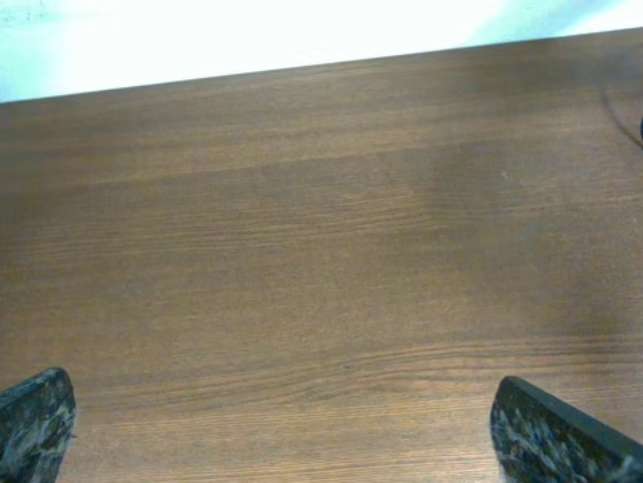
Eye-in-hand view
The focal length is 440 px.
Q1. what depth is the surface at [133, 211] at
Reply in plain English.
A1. Measured from the camera, the surface at [133, 211] is 0.51 metres away.

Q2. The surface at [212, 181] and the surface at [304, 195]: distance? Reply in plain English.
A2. The vector from the surface at [212, 181] to the surface at [304, 195] has a length of 0.12 metres.

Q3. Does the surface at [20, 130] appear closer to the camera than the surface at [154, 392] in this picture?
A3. Nope

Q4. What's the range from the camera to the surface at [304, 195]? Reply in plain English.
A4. The camera is separated from the surface at [304, 195] by 0.52 metres.

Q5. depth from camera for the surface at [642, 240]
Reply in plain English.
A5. The scene depth at the surface at [642, 240] is 0.49 metres.

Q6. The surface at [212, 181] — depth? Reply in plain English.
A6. The surface at [212, 181] lies at roughly 0.53 metres from the camera.

